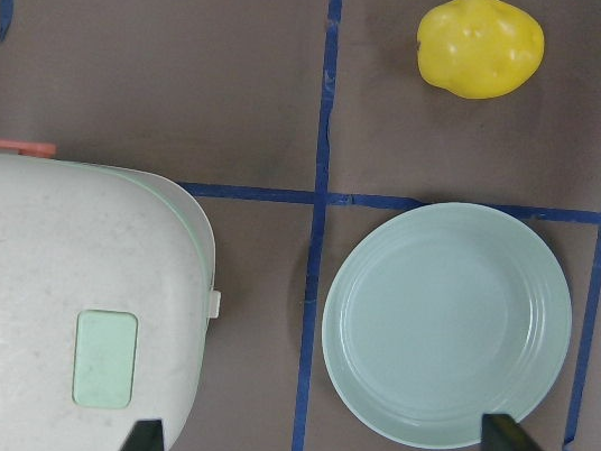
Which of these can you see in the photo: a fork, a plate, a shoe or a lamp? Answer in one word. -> Plate
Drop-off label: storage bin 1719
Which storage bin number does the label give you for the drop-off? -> Storage bin 1719
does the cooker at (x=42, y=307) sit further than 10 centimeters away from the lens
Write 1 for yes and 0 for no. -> 1
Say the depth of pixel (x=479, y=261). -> 42.3 centimeters
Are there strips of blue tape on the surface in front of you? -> Yes, strips of blue tape run across the surface.
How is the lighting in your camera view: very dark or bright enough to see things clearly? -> Bright enough to see clearly
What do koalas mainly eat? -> Koalas mainly eat eucalyptus leaves.
